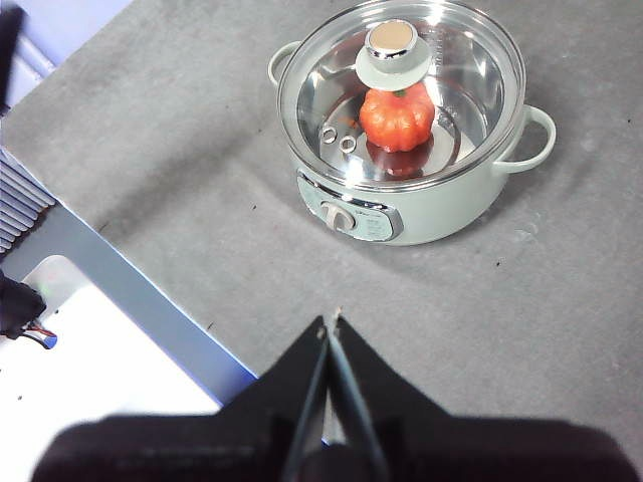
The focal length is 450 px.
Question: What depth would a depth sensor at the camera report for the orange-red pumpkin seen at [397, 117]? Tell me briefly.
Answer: 18.3 inches or so.

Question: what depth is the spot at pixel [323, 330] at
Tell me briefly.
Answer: 4.6 inches from the camera.

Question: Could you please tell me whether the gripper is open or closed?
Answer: It appears closed.

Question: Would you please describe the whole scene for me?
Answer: A pale green electric pot with a clear lid sits on a gray surface, and an orange-red pumpkin-shaped item is visible inside it. Dark gripper fingers reach in from the bottom of the view. On the left are a bluish-gray edge, a white area and some dark and colored wires.

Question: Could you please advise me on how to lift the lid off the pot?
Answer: Grip the knob at the center of the lid and lift it straight up, taking care with the glass.

